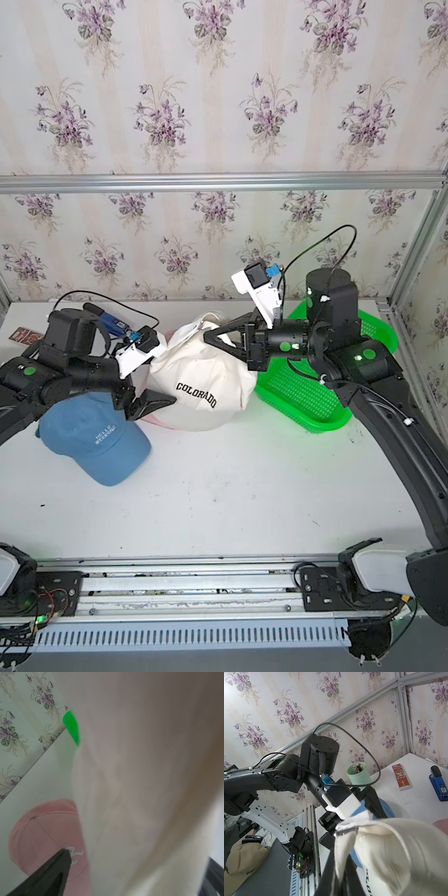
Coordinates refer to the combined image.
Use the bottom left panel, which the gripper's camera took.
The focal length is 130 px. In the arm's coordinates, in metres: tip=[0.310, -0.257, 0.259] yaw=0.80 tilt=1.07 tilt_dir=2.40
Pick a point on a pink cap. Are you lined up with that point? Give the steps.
Pink cap: pixel (44, 833)
Spot straight below the gripper: (135, 867)
Offset right in the picture: about -0.175 m
Offset up in the picture: about 0.051 m
Picture right, in the arm's axes = (cos(yaw), sin(yaw)) = (cos(0.80), sin(0.80)) = (0.697, 0.717)
Picture up, in the arm's axes = (-sin(yaw), cos(yaw)) = (-0.717, 0.697)
Move = offset right * picture right + offset up * picture up = -0.175 * (0.697, 0.717) + 0.051 * (-0.717, 0.697) = (-0.159, -0.090) m
Goal = tip + move = (0.310, -0.257) + (-0.159, -0.090) = (0.151, -0.347) m
Distance to move = sqrt((-0.159)^2 + (-0.090)^2) = 0.183 m
Lined up (within 0.02 m)? 0.183 >= 0.02, so no
